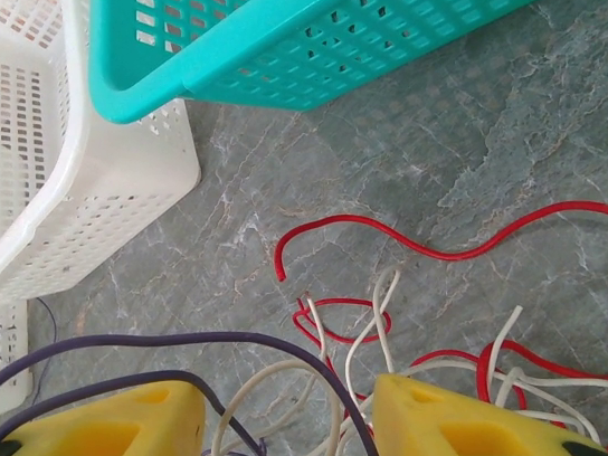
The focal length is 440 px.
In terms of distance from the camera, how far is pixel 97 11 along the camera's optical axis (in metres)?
0.187

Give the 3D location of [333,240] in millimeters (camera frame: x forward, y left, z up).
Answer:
(223, -15, -7)

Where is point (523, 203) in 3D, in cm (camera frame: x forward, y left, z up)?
(17.3, -8.6, 0.9)

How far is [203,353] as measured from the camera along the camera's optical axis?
268 millimetres

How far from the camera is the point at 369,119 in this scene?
0.221 m

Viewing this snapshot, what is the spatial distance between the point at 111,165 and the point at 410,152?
14.8cm

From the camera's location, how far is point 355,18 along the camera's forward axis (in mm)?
150

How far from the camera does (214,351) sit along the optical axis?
26.3 centimetres

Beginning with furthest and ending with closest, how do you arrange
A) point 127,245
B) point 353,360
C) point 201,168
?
point 127,245 → point 201,168 → point 353,360

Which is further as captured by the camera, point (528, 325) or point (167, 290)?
point (167, 290)

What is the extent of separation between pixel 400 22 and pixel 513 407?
15.0cm

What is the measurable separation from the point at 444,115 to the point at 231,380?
0.596ft

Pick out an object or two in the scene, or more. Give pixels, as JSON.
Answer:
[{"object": "purple wire", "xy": [150, 342]}]

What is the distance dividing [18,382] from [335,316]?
0.358 m

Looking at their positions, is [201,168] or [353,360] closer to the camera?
[353,360]

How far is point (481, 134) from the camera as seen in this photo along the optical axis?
18.6 cm

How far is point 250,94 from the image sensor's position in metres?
0.196

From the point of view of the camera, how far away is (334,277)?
219mm
